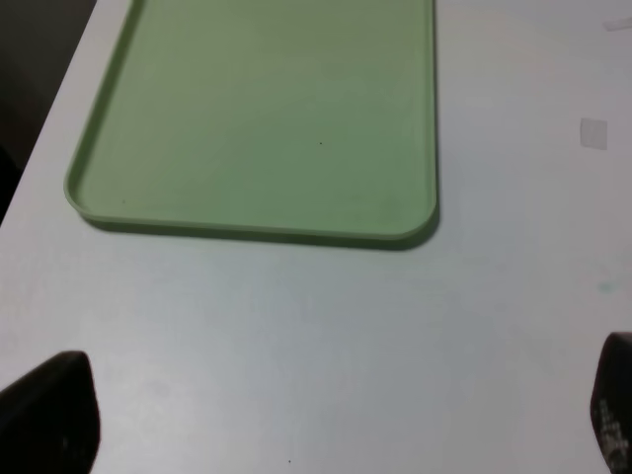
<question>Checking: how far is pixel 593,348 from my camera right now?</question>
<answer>The depth is 38 centimeters.</answer>
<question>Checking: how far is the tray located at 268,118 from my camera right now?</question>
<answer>The depth is 48 centimeters.</answer>
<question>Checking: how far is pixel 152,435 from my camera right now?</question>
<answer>The depth is 35 centimeters.</answer>
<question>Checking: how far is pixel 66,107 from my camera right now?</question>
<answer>The depth is 50 centimeters.</answer>
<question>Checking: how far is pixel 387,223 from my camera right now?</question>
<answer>The depth is 43 centimeters.</answer>
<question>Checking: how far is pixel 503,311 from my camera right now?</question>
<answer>The depth is 39 centimeters.</answer>
